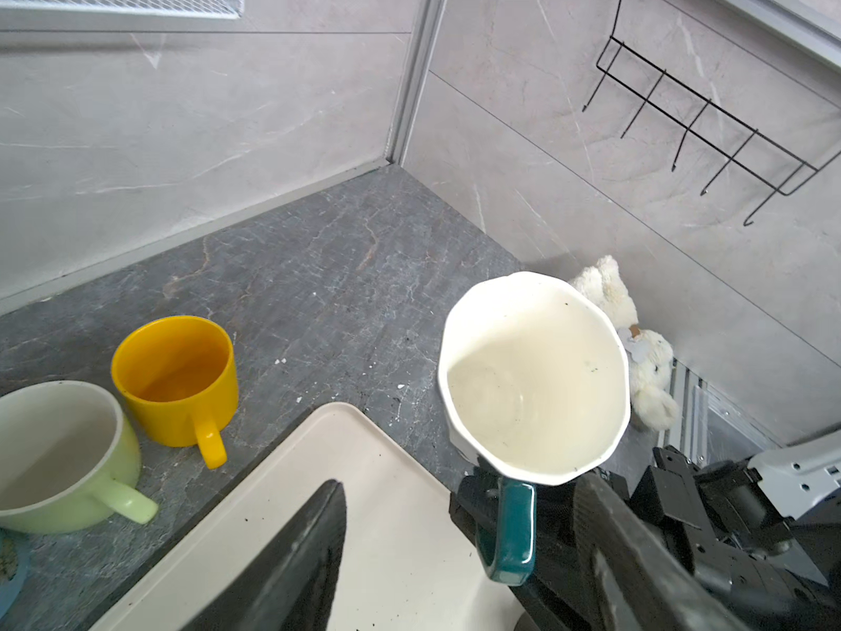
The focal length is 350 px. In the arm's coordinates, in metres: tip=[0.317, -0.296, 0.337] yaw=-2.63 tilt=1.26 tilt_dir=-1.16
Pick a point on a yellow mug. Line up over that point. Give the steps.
Yellow mug: at (173, 360)
Going straight down, the gripper lands at: (342, 623)
Error right in the picture ≈ -0.206 m
Error up in the picture ≈ 0.175 m
Picture right, in the arm's axes = (cos(yaw), sin(yaw)) = (cos(-2.63), sin(-2.63)) = (-0.872, -0.490)
Picture up, in the arm's axes = (-sin(yaw), cos(yaw)) = (0.490, -0.872)
Move = error right × picture right + error up × picture up = -0.206 × (-0.872, -0.490) + 0.175 × (0.490, -0.872) = (0.265, -0.052) m
Target = tip + move = (0.317, -0.296) + (0.265, -0.052) = (0.582, -0.348) m
Length of the move = √(0.265² + (-0.052)²) = 0.270 m
Lined up to begin with (within 0.02 m)? 0.270 ≥ 0.02, so no
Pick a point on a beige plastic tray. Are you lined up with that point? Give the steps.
Beige plastic tray: at (411, 581)
Going straight down, the gripper lands at: (342, 623)
Error right in the picture ≈ 0.059 m
Error up in the picture ≈ 0.030 m
Picture right, in the arm's axes = (cos(yaw), sin(yaw)) = (cos(-2.63), sin(-2.63)) = (-0.872, -0.490)
Picture up, in the arm's axes = (-sin(yaw), cos(yaw)) = (0.490, -0.872)
Move = error right × picture right + error up × picture up = 0.059 × (-0.872, -0.490) + 0.030 × (0.490, -0.872) = (-0.037, -0.055) m
Target = tip + move = (0.317, -0.296) + (-0.037, -0.055) = (0.280, -0.351) m
Length of the move = √((-0.037)² + (-0.055)²) = 0.066 m
Lined up (within 0.02 m)? 0.066 ≥ 0.02, so no
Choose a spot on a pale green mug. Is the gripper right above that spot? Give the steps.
Pale green mug: at (43, 461)
Going straight down, the gripper lands at: (342, 623)
Error right in the picture ≈ -0.268 m
Error up in the picture ≈ 0.092 m
Picture right, in the arm's axes = (cos(yaw), sin(yaw)) = (cos(-2.63), sin(-2.63)) = (-0.872, -0.490)
Picture up, in the arm's axes = (-sin(yaw), cos(yaw)) = (0.490, -0.872)
Move = error right × picture right + error up × picture up = -0.268 × (-0.872, -0.490) + 0.092 × (0.490, -0.872) = (0.279, 0.051) m
Target = tip + move = (0.317, -0.296) + (0.279, 0.051) = (0.596, -0.245) m
Length of the move = √(0.279² + 0.051²) = 0.284 m
Lined up (within 0.02 m)? 0.284 ≥ 0.02, so no
